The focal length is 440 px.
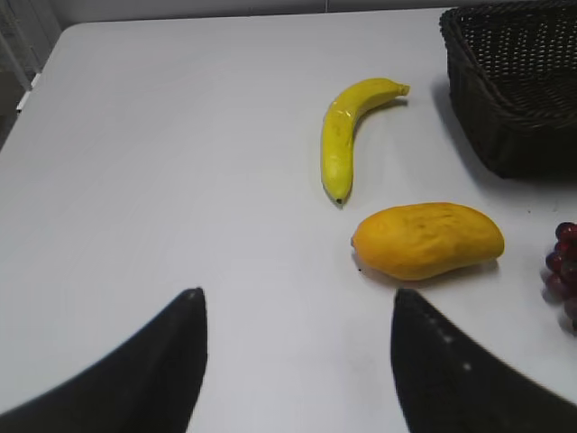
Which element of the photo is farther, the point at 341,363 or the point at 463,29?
the point at 463,29

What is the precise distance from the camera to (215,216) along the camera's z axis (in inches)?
15.72

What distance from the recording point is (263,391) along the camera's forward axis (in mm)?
304

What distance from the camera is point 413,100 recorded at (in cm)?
49.0

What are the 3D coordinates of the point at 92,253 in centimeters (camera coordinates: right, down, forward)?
(-16.7, 4.4, 38.0)

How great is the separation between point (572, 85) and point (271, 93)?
1.067ft

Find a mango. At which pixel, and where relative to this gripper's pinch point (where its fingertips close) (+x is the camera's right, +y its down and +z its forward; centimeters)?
(428, 240), offset (9.9, -0.4, 20.2)

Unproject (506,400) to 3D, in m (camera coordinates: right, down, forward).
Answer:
(0.034, 0.031, 0.069)

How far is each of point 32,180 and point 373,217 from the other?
13.04 inches

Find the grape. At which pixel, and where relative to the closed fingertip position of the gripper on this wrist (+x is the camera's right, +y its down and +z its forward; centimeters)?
[563, 265], offset (19.3, 1.3, 19.6)

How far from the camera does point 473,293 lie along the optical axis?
13.48 inches

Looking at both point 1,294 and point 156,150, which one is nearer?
point 1,294

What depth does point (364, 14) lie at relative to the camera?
1.981ft

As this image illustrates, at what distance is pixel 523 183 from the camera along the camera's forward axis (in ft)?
1.338

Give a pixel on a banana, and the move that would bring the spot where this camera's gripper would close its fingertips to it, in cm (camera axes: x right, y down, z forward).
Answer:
(347, 131), offset (5.5, -10.0, 30.8)

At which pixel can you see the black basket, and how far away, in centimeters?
(514, 81), 49.0 centimeters

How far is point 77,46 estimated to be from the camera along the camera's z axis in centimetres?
58.4

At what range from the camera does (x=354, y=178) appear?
0.422 m

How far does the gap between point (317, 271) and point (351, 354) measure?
0.228ft

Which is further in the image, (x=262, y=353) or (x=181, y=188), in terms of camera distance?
(x=181, y=188)

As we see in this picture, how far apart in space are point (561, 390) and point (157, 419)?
308mm
